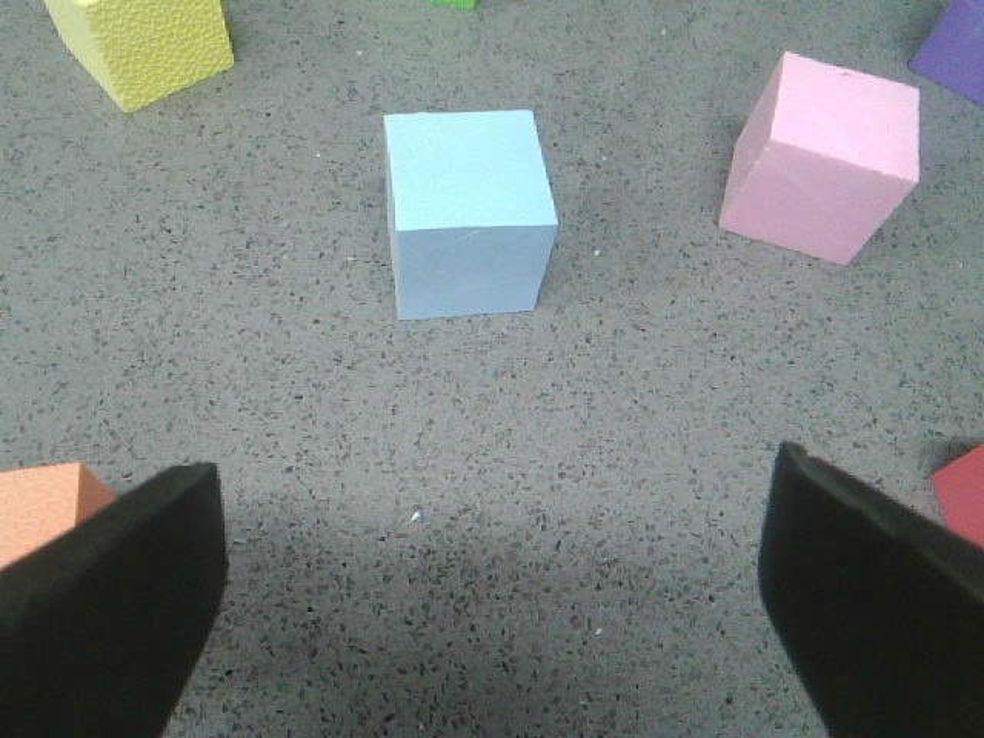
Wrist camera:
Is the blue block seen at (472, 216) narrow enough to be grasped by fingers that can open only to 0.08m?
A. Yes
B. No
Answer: A. Yes
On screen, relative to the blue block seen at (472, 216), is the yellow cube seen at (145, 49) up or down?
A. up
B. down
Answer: A. up
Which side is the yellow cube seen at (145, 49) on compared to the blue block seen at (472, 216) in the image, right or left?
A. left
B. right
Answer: A. left
